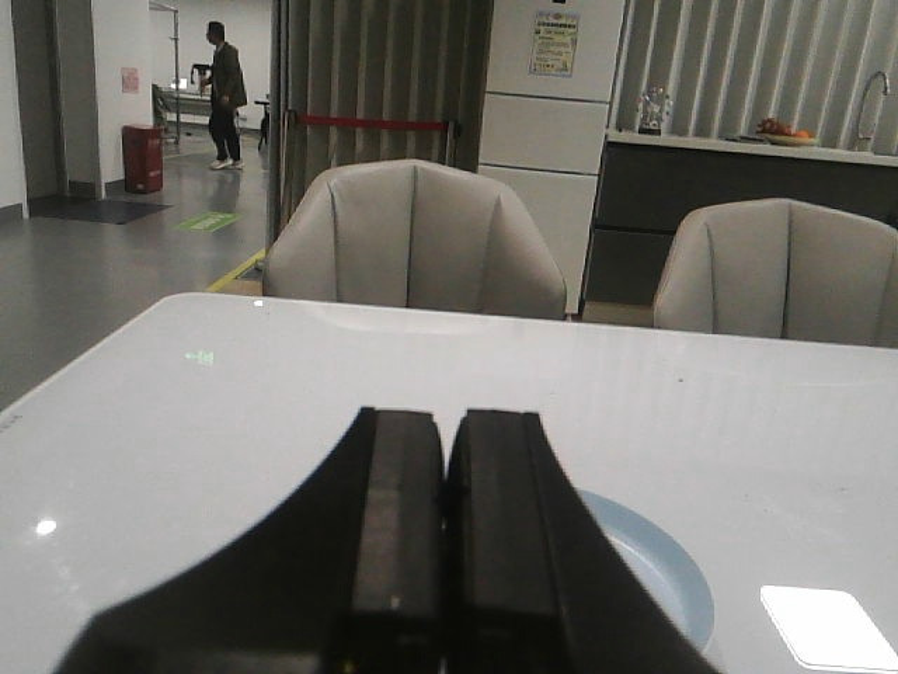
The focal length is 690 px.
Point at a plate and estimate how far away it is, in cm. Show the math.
Position in the image: (660, 569)
Edges: (611, 499), (712, 627)
Apparent span = sqrt((712 - 611)**2 + (627 - 499)**2) = 163 px
Real span ~ 10.4 cm
Depth = focal length * real span / apparent span = 690 * 10.4 / 163 = 44.0 cm
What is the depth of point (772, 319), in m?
1.130
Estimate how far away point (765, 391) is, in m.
0.767
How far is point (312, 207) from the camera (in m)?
1.151
